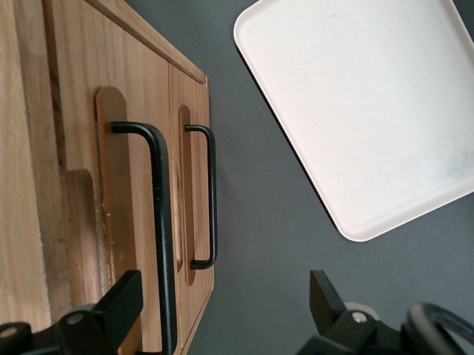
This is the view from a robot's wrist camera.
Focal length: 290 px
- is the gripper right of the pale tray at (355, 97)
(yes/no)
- no
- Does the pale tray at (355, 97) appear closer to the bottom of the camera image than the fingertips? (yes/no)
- No.
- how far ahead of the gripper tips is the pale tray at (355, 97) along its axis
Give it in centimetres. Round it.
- The pale tray at (355, 97) is 27 cm ahead.
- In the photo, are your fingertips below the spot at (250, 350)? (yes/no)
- No.
